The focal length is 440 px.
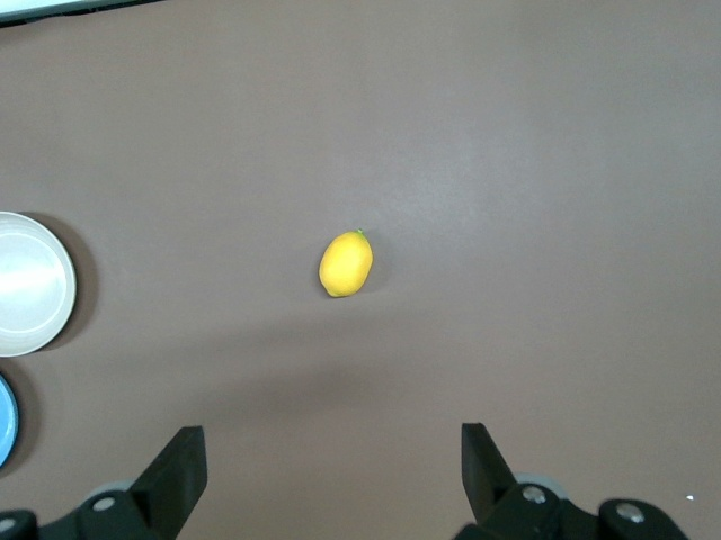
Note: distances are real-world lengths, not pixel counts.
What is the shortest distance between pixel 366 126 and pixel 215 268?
0.280 m

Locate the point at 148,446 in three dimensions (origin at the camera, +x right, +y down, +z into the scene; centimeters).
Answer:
(-30.7, 24.9, 61.7)

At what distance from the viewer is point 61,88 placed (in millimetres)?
584

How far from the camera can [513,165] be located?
0.576m

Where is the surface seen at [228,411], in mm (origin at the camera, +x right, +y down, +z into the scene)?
(-190, 197, 611)

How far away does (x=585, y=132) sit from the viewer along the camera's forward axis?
0.570m

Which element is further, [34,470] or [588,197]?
[34,470]

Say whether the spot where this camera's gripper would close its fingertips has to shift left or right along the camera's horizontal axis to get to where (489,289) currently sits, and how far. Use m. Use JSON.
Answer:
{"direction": "right", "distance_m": 0.181}

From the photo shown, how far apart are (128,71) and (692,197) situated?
771 mm

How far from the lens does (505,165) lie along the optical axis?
0.577 meters

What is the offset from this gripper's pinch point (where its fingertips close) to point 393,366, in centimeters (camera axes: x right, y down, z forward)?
(5.3, 7.1, 43.7)

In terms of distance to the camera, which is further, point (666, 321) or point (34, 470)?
point (34, 470)

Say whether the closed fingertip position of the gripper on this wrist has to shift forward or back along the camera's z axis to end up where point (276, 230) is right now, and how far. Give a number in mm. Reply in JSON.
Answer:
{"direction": "forward", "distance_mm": 427}

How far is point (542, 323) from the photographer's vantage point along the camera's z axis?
59.1 centimetres

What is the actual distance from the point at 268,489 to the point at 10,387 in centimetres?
39.3

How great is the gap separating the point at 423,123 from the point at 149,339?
0.479m

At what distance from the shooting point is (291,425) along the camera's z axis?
61.0 centimetres

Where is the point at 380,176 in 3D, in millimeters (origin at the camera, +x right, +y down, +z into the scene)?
(23, -128, 582)

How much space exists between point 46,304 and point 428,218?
21.17 inches

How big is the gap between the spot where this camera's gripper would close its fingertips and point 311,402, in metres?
0.464

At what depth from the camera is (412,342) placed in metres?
0.598

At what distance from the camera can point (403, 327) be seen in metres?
0.596

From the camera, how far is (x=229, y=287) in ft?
1.964

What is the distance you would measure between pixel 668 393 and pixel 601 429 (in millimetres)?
104
